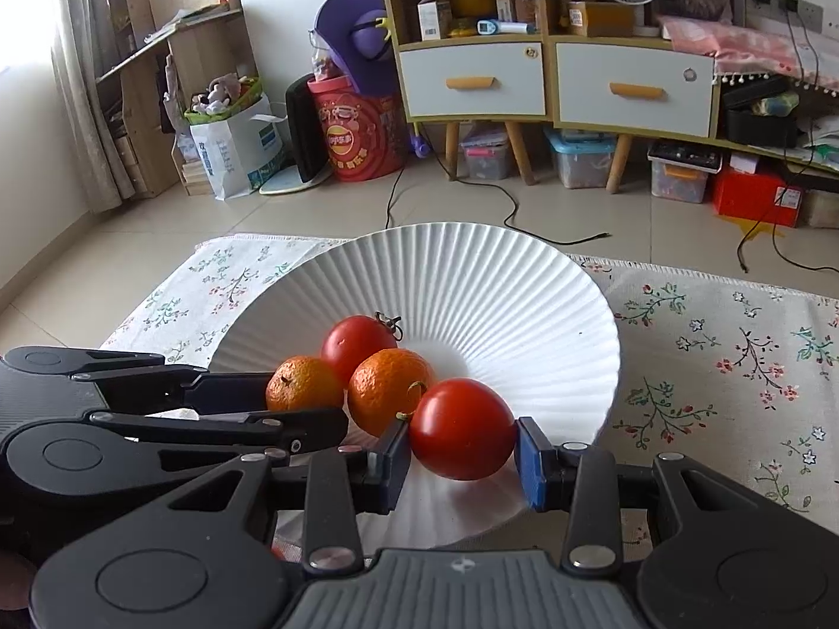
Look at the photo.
**Question:** Estimate the camera's range to the floral cloth at pixel x=791, y=374. Use millimetres. Tell me briefly.
**Answer:** Looks like 204 millimetres.

**Question:** How much is the width of the tomato at pixel x=462, y=428 (millimetres)? Tell me briefly.
**Answer:** About 32 millimetres, judging by the image.

**Question:** Which is the more faraway one, the white ridged plate at pixel x=483, y=286 or the tomato at pixel x=462, y=428? Answer in a sentence.
**Answer:** The white ridged plate sits farther back.

